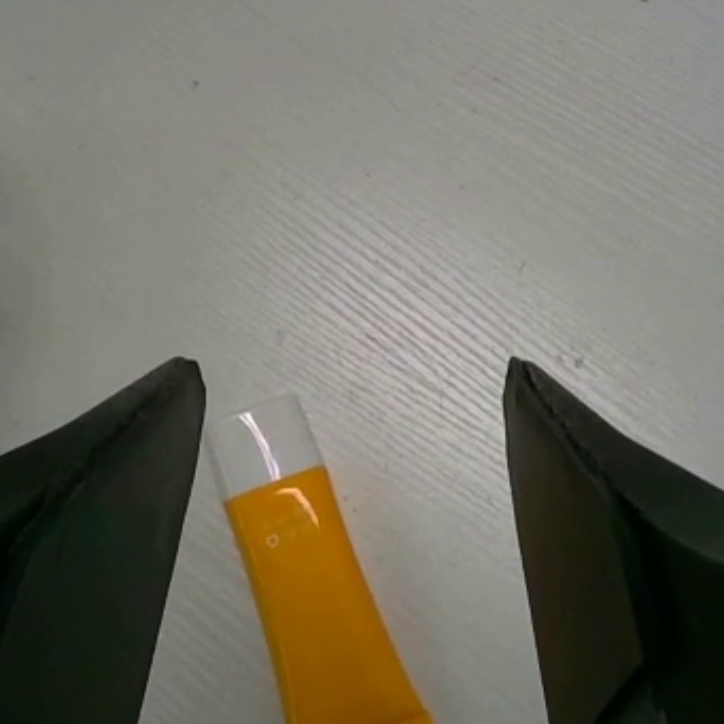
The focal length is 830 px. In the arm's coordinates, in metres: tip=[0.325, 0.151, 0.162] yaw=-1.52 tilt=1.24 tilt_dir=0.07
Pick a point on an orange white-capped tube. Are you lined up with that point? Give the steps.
Orange white-capped tube: pixel (351, 701)
Where the gripper would land, going straight down: (390, 481)
Offset right in the picture ≈ -0.010 m
Offset up in the picture ≈ -0.069 m
Picture right, in the arm's axes = (cos(yaw), sin(yaw)) = (cos(-1.52), sin(-1.52)) = (0.051, -0.999)
Picture up, in the arm's axes = (-sin(yaw), cos(yaw)) = (0.999, 0.051)
Move = offset right × picture right + offset up × picture up = -0.010 × (0.051, -0.999) + (-0.069) × (0.999, 0.051) = (-0.069, 0.006) m
Goal = tip + move = (0.325, 0.151) + (-0.069, 0.006) = (0.256, 0.157) m
Length of the move = √((-0.069)² + 0.006²) = 0.069 m
Lined up (within 0.02 m)? 0.069 ≥ 0.02, so no
